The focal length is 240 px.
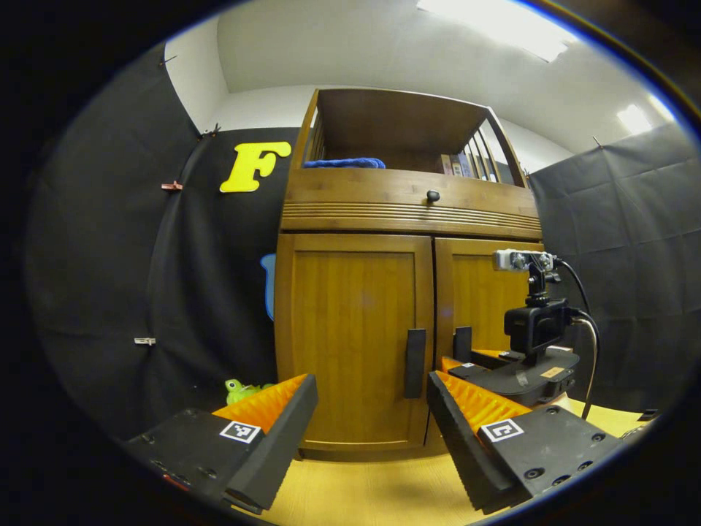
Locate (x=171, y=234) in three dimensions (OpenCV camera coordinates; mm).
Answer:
(-763, -136, 770)

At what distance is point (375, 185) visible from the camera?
17.11 inches

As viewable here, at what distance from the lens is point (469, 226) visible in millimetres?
405

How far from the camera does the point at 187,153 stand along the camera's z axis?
84.7cm

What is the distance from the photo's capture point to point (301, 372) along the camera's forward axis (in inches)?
14.40

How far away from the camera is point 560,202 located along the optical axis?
913 mm

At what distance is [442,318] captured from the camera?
1.239 ft

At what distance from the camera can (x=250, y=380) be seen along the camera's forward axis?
0.764m

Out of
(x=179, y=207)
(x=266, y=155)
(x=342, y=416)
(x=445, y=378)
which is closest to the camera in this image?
(x=445, y=378)

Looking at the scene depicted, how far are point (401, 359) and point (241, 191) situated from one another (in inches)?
36.63

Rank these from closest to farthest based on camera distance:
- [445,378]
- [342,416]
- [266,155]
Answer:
[445,378] < [342,416] < [266,155]

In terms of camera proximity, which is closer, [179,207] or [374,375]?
[374,375]

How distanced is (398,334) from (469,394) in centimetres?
28.6

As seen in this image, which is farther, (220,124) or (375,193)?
(220,124)

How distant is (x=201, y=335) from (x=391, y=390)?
0.773 meters

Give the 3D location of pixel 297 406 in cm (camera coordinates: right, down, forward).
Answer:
(-3.1, 9.0, 10.5)

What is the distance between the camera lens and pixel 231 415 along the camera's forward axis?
3.11 inches

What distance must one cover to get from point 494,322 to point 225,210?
1013 millimetres

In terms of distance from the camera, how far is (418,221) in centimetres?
41.0

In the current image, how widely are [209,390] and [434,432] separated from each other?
868 mm

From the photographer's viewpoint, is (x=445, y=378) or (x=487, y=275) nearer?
(x=445, y=378)

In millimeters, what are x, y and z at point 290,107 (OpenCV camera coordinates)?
(-399, -1096, 1121)

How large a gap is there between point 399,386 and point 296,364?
18.8cm
